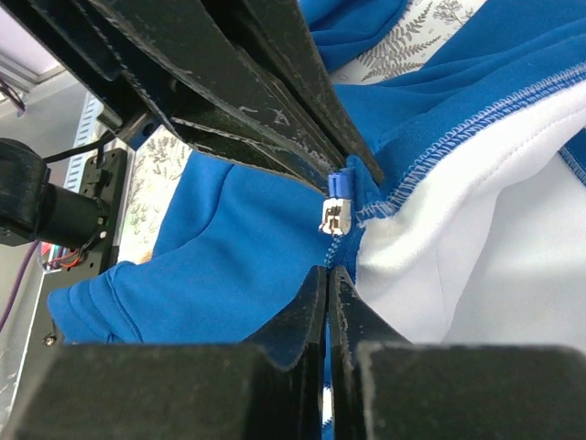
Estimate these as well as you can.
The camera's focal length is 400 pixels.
Q1. Check: the spot at pixel column 214, row 264 nearer than 30 in to camera?
A1. Yes

Q2. How far are the spot at pixel column 297, row 263 and the spot at pixel column 537, row 37 from each other? [inches]
A2. 9.0 in

Q3. Estimate the distance from the camera to the spot at pixel column 516, row 283. [inches]
A3. 9.8 in

Q4. Can you estimate how far the spot at pixel column 173, row 337 is from the spot at pixel column 214, row 264? [inches]
A4. 3.2 in

Q5. Is the spot at pixel column 173, row 337 nearer to the camera than the spot at pixel column 297, row 263, or the other way round?
A5. The spot at pixel column 297, row 263

Q6. Could you figure out which of the spot at pixel column 446, row 104 and the spot at pixel column 537, row 37 is farther away?
A6. The spot at pixel column 537, row 37

